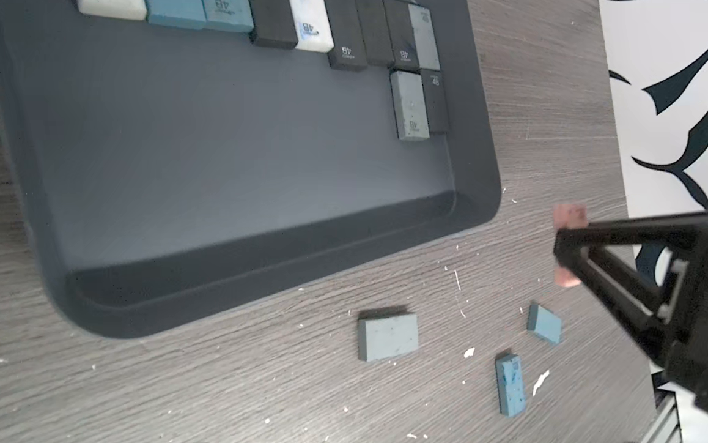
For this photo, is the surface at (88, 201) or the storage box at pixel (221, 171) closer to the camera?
That's the surface at (88, 201).
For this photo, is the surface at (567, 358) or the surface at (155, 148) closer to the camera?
That's the surface at (155, 148).
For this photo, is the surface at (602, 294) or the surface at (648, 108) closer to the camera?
That's the surface at (602, 294).
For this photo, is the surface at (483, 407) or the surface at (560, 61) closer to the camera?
That's the surface at (483, 407).
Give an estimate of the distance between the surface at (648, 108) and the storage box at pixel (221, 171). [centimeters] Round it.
I get 63 cm.
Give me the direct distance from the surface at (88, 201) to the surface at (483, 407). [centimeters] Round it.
Straight line: 30 cm.
